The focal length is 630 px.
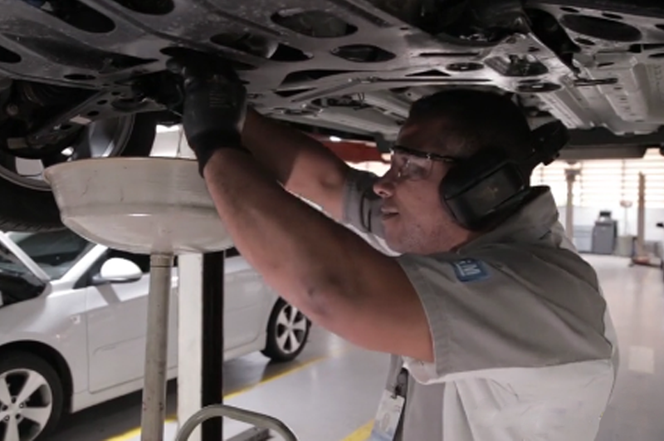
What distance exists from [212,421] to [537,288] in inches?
78.1

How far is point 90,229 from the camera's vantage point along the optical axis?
41.9 inches

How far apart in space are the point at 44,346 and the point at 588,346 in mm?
2577

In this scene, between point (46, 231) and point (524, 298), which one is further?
point (46, 231)

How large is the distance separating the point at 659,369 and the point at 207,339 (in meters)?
3.35

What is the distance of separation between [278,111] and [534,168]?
0.65 meters

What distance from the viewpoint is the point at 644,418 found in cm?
347

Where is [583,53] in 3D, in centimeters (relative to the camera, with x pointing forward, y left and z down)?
(108, -43, -29)

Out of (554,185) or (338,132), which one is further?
(554,185)

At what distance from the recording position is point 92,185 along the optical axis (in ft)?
3.24

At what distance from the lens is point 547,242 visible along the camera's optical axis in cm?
117

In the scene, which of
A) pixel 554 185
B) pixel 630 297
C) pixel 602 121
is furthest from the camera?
pixel 554 185

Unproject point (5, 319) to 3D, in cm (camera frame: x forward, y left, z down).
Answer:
(275, 142, 43)

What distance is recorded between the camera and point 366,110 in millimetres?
1968

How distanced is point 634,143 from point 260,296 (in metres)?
2.45

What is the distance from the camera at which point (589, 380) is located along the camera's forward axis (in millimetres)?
1020

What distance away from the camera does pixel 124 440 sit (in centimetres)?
307

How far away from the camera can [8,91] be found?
135 centimetres

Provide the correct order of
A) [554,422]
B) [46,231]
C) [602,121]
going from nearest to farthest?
[554,422], [46,231], [602,121]

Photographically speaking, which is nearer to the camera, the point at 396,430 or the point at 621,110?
the point at 396,430

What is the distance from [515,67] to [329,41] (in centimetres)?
41

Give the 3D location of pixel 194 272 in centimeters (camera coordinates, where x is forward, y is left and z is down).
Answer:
(265, 58, 22)

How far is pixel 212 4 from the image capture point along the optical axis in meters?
0.80
